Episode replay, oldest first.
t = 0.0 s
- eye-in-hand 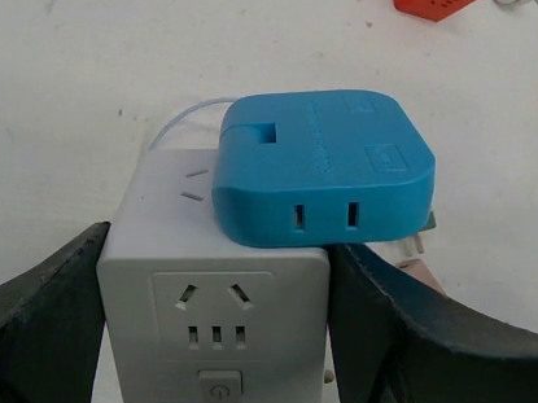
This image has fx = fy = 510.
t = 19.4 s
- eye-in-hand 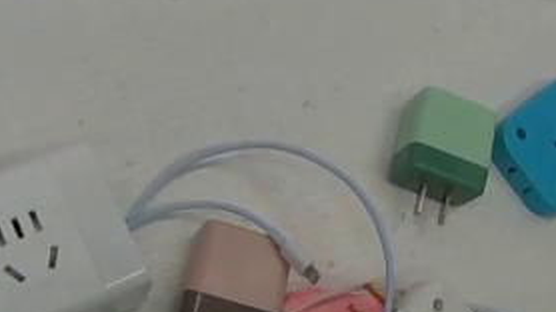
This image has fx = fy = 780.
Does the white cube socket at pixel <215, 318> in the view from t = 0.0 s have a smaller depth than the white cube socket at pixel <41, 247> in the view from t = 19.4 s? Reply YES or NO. YES.
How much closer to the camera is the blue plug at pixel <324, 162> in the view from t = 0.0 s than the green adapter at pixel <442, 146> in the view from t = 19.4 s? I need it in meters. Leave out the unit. 0.232
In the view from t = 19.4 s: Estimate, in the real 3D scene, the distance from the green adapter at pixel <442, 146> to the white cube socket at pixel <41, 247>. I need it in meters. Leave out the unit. 0.186
